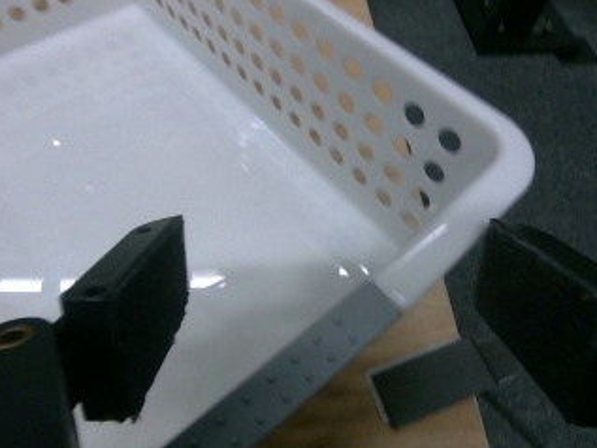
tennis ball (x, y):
Tennis ball not visible.
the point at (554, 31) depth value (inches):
51
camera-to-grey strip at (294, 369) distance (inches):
3
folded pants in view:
Nope.
